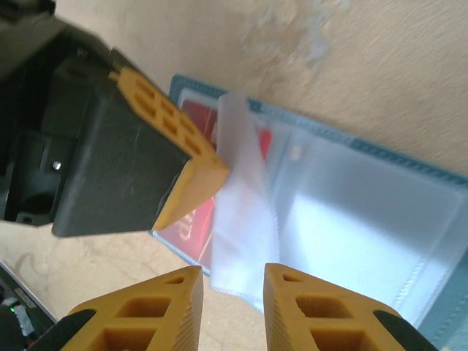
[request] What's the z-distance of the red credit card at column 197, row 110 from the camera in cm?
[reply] 15.3 centimetres
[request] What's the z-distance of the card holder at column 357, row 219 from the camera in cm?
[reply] 11.7 centimetres
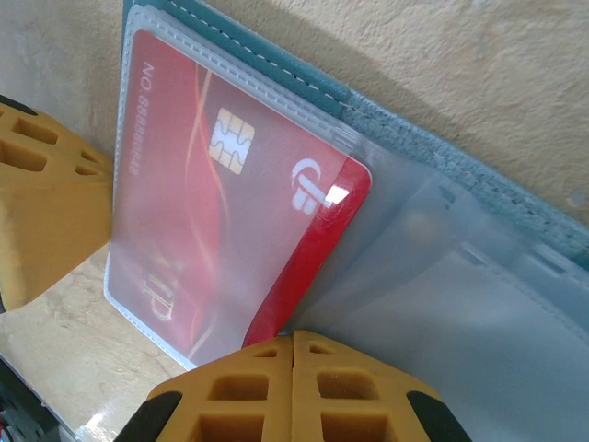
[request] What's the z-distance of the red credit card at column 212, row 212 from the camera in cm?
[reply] 8.1 centimetres
